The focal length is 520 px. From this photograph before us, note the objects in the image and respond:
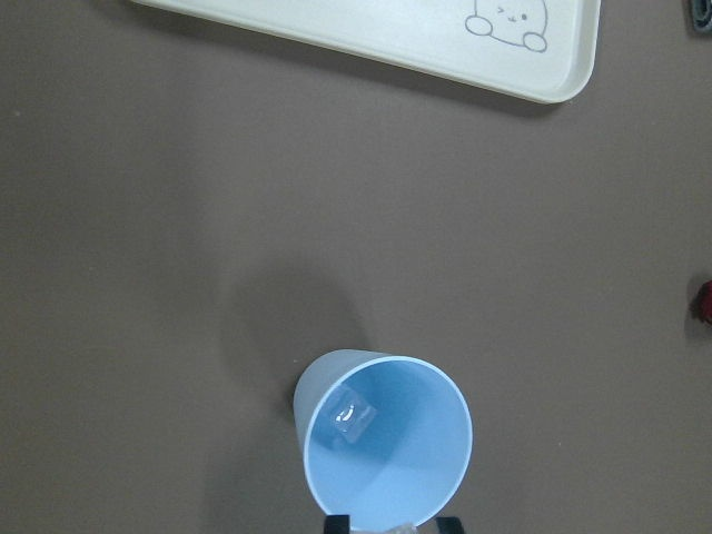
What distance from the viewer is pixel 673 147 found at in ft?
1.21

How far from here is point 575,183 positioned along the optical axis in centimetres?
34.4

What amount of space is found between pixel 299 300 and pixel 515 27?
0.724 feet

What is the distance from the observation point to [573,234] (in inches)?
13.51

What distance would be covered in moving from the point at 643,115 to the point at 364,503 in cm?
31.7

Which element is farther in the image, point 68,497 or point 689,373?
point 689,373

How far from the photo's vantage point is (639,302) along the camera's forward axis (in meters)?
0.36

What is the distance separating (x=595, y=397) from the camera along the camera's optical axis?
13.70 inches

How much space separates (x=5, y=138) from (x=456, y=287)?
253 mm

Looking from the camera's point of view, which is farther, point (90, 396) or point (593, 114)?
point (593, 114)

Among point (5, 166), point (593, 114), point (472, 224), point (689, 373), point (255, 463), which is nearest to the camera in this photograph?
point (5, 166)

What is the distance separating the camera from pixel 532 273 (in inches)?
13.15

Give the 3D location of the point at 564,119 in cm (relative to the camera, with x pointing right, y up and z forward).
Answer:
(13.7, 9.9, 34.1)

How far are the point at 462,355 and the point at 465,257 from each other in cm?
6.0

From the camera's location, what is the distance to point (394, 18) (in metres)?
0.30

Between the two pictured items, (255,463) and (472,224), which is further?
(472,224)

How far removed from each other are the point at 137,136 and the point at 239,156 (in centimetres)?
5.2

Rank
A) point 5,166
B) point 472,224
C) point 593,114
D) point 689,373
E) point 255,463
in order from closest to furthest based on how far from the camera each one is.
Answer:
point 5,166
point 255,463
point 472,224
point 593,114
point 689,373

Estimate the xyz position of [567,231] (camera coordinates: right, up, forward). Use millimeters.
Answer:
(140, 25, 342)

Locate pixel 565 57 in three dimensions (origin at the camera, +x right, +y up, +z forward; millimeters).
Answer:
(138, 140, 340)

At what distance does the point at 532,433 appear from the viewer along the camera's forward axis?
33.3 centimetres

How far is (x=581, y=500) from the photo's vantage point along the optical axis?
1.130ft

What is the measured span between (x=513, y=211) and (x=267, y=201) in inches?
6.12
